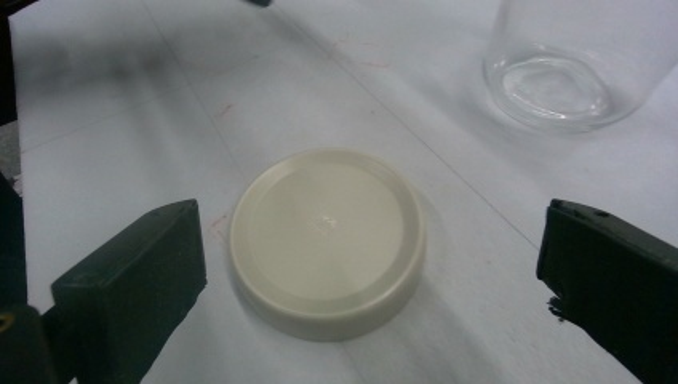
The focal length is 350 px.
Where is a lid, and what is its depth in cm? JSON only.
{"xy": [325, 240], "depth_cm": 13.9}
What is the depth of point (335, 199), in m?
0.150
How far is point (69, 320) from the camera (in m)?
0.056
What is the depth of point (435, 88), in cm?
21.6
